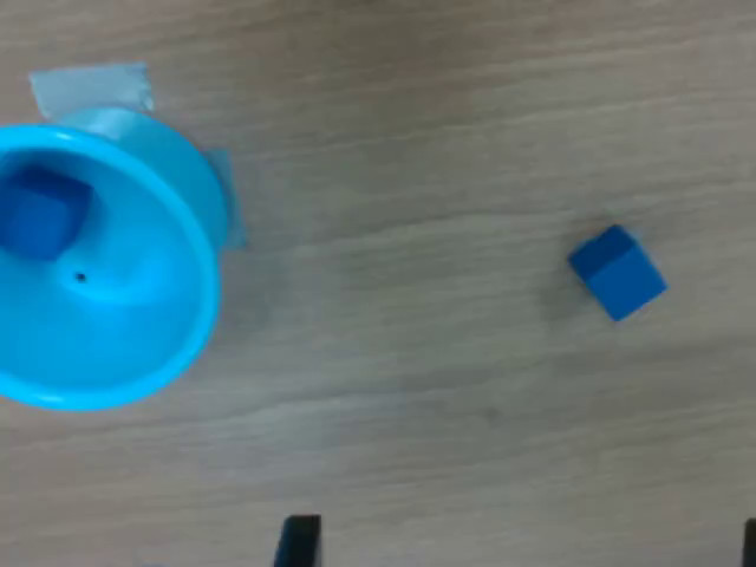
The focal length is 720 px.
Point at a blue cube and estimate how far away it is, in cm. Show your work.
Location: (612, 265)
Endpoints: (594, 239), (641, 305)
Size in the image = √((641 − 594)² + (305 − 239)²) = 81 px
Actual size ≈ 3.4 cm
Depth = focal length × actual size / size in the image = 720 × 3.4 / 81 = 30.2 cm
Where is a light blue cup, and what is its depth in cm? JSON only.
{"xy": [103, 324], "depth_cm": 29.4}
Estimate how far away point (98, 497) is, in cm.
36.1
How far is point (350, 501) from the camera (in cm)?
36.8
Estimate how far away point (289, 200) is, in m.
0.300
